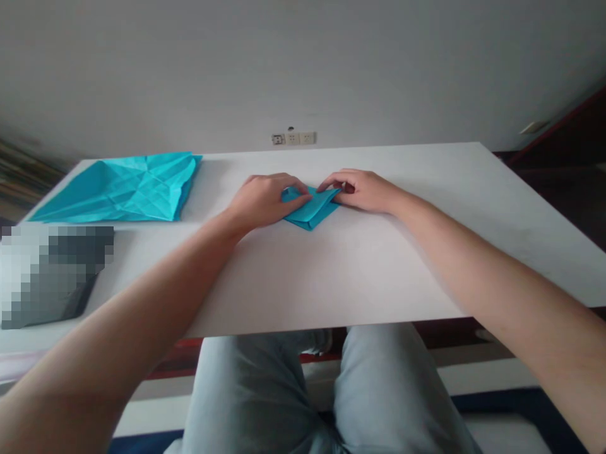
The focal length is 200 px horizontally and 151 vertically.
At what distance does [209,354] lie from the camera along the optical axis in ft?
1.208

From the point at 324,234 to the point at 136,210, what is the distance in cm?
32.1

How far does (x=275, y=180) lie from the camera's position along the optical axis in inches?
11.10

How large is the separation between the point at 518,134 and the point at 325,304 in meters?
1.835

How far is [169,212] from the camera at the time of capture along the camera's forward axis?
12.86 inches

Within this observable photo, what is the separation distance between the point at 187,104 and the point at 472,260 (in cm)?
148.5

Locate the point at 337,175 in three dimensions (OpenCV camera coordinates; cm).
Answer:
(5.5, -11.0, 31.3)

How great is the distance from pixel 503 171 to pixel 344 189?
326mm

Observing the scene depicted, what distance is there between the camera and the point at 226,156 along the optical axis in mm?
431

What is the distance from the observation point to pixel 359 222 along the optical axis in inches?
12.22

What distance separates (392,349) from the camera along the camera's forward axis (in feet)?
1.115

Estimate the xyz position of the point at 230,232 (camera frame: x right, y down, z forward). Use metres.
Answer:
(-0.090, 0.009, 0.247)

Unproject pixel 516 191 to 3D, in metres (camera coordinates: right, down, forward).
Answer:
(0.386, -0.085, 0.338)

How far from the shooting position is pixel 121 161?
412 millimetres

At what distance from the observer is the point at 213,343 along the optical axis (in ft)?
1.254

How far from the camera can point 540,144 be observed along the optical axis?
3.605 feet
